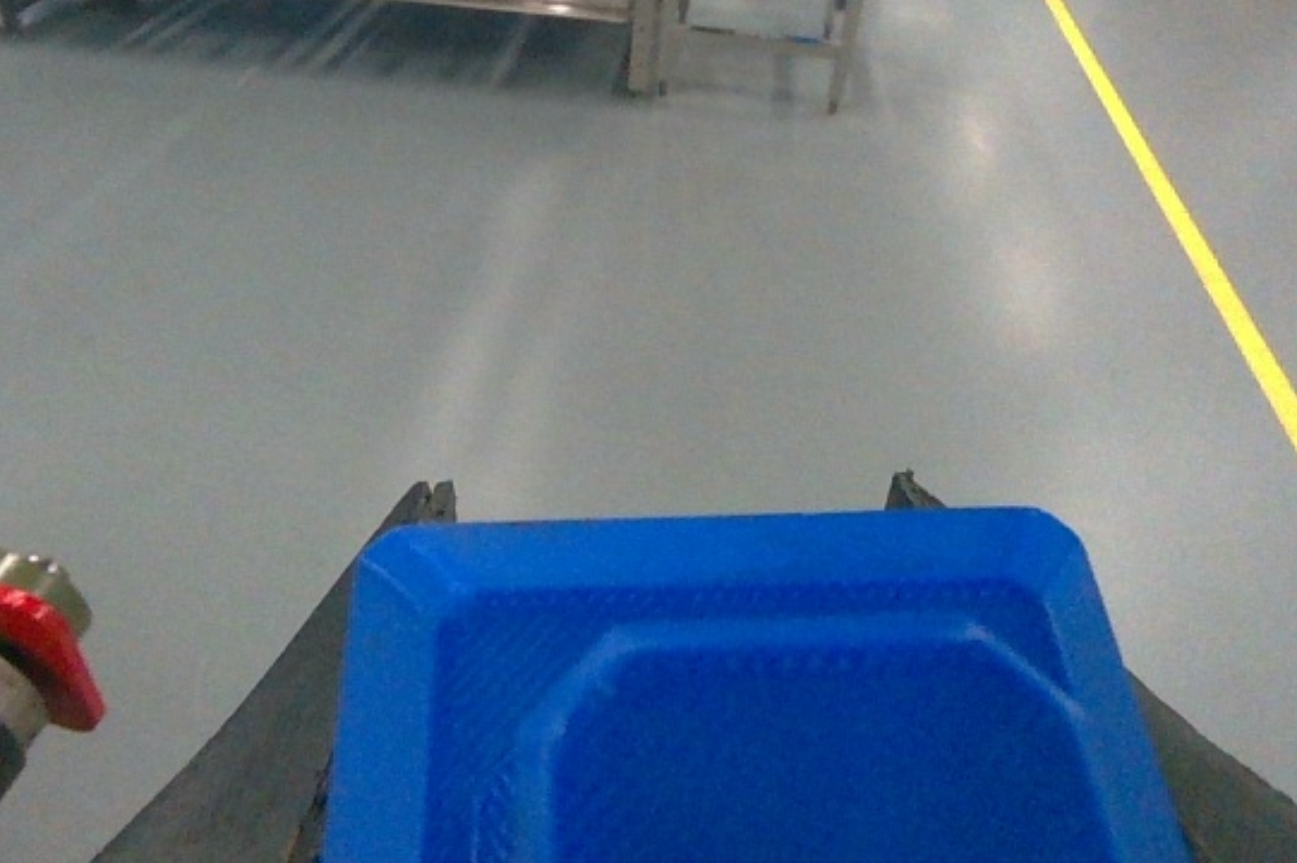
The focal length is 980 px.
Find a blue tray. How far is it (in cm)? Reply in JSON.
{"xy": [885, 684], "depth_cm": 5.9}
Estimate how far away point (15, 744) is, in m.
0.410
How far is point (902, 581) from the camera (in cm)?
6.3
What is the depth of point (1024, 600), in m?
0.063
